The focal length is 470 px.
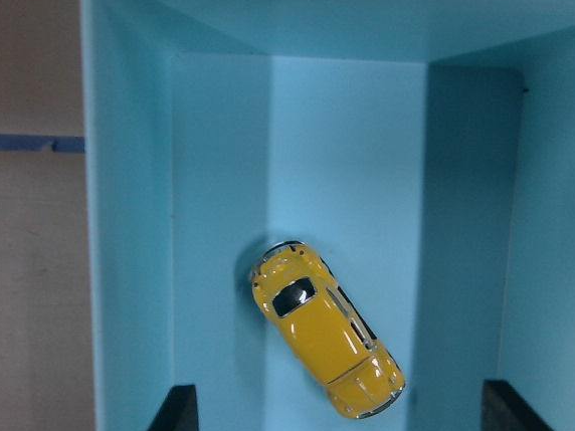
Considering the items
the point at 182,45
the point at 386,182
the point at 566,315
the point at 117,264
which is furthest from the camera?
the point at 386,182

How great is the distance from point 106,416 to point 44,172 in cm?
16.1

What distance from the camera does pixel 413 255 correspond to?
0.301 meters

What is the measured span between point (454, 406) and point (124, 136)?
10.59 inches

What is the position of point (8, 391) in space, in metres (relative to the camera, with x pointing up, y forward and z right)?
(-0.117, 0.312, -0.185)

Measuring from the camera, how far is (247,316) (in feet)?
0.999

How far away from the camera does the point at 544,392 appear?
268mm

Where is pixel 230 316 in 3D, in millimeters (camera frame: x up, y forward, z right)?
(-66, 304, -37)

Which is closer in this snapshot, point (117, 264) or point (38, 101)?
point (117, 264)

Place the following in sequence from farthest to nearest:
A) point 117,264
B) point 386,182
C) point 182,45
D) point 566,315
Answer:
1. point 386,182
2. point 182,45
3. point 566,315
4. point 117,264

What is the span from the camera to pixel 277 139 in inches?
11.51

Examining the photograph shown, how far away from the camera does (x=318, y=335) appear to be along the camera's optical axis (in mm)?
264

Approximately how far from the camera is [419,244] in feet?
0.985

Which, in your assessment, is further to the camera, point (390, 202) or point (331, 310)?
point (390, 202)

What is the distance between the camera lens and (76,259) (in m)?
0.302

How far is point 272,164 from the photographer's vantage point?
0.965 feet

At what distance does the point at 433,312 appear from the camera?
1.001 feet

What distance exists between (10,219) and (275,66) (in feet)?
0.630

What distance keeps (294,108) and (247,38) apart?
0.050 meters

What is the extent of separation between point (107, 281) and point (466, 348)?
231 millimetres

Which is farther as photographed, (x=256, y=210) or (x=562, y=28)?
(x=256, y=210)

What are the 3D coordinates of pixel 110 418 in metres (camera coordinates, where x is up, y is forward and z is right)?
(-0.093, 0.215, -0.081)

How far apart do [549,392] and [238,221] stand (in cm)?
21.0
